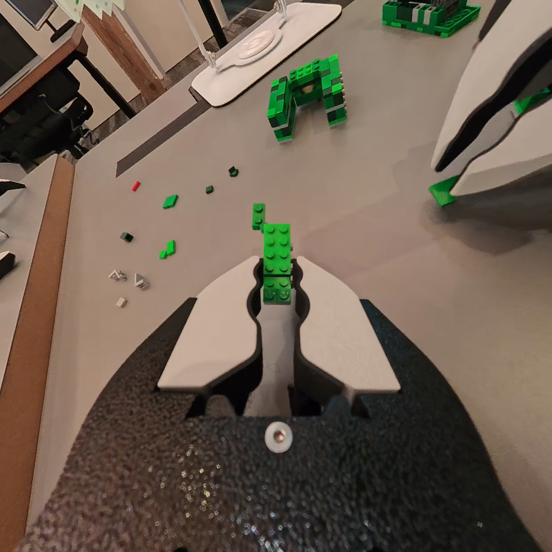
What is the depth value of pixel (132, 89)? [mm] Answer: 2832 mm.
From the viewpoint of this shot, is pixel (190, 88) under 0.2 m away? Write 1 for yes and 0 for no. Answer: 0
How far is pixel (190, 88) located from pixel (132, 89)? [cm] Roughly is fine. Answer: 350 cm.
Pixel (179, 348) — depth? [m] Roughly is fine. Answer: 0.07 m.
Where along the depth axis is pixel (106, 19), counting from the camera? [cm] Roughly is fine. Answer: 155 cm.
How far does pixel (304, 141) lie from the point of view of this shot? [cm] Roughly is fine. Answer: 23 cm.
